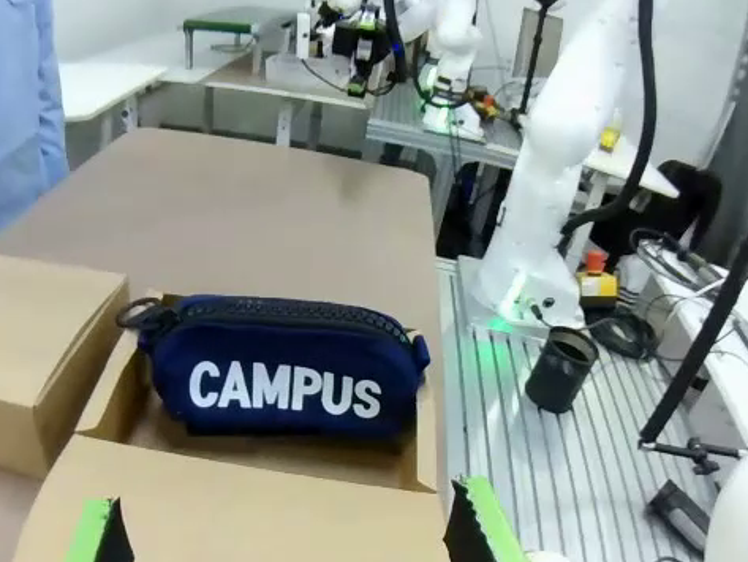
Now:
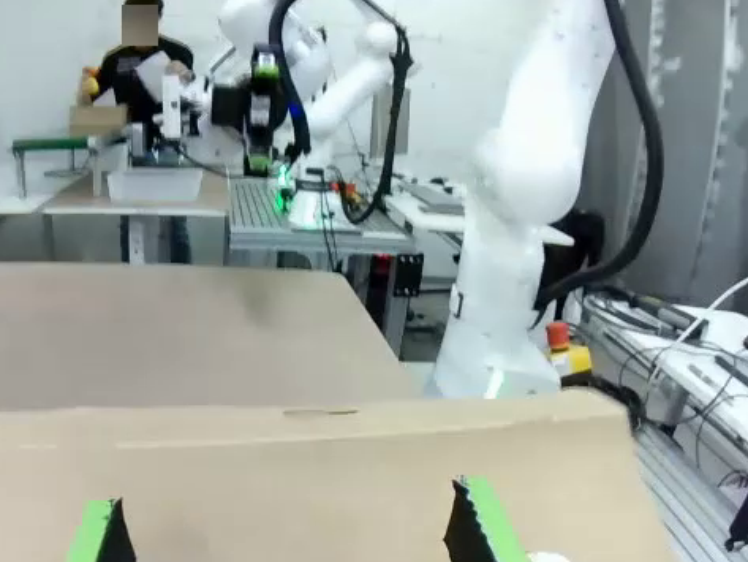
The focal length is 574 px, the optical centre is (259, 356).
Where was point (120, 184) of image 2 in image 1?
[276, 68]
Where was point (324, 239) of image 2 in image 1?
[450, 144]
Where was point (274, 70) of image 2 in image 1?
[371, 26]
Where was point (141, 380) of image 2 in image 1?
[250, 224]
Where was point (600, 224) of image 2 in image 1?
[717, 187]
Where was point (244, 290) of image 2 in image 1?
[343, 183]
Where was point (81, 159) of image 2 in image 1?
[246, 38]
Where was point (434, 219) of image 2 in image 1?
hidden
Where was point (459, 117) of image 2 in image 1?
hidden
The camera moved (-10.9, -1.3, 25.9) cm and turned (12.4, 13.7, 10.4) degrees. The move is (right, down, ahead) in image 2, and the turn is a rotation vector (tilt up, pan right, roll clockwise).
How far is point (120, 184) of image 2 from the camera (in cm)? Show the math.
Same point in image 1: (276, 68)
Lens distortion: too large to triangulate
Depth ~ 178.7 cm
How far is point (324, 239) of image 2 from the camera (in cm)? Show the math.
Same point in image 1: (450, 144)
Lens distortion: too large to triangulate
Depth ~ 171.6 cm
